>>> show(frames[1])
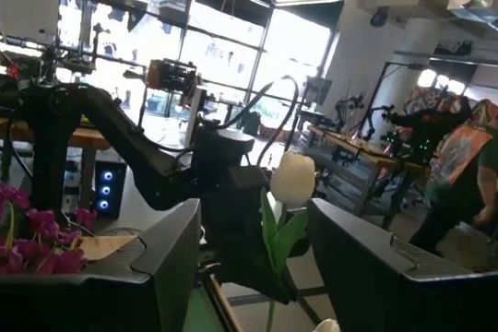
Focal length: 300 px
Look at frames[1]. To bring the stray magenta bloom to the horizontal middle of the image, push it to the right.
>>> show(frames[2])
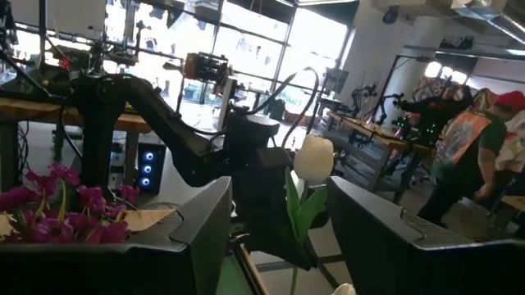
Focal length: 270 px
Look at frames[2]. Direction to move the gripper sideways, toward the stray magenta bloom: left.
